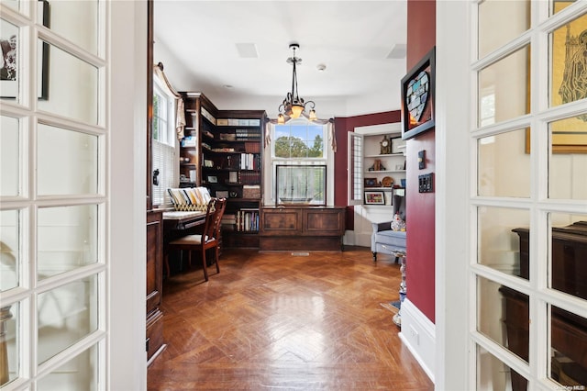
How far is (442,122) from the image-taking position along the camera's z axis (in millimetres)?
1075

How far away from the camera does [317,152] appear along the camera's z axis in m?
5.66

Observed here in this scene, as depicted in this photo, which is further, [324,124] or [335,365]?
[324,124]

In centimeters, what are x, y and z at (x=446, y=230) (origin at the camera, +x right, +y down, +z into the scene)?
(62, 14, 105)

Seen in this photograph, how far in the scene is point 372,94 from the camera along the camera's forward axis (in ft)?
17.4

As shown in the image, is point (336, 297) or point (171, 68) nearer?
point (336, 297)

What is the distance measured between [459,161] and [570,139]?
325 mm

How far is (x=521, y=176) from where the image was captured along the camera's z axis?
831 millimetres

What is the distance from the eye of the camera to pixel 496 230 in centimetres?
93

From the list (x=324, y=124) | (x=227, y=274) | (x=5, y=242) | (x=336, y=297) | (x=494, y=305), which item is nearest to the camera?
(x=5, y=242)

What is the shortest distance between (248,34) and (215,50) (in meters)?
0.67

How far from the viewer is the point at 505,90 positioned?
90 cm

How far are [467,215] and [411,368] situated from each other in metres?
1.21

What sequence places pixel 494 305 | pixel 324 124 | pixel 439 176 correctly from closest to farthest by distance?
1. pixel 494 305
2. pixel 439 176
3. pixel 324 124

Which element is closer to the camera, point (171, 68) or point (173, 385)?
point (173, 385)

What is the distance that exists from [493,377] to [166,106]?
4.52m

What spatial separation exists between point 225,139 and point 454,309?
16.6 feet

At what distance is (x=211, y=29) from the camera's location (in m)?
3.20

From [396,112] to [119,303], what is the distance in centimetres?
535

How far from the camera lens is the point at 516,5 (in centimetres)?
85

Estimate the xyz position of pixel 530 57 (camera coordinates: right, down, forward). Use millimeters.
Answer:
(718, -418, 784)

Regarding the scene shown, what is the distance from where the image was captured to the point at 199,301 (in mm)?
2684

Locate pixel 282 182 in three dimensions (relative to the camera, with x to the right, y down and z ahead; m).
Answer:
(-0.25, -0.29, 5.58)
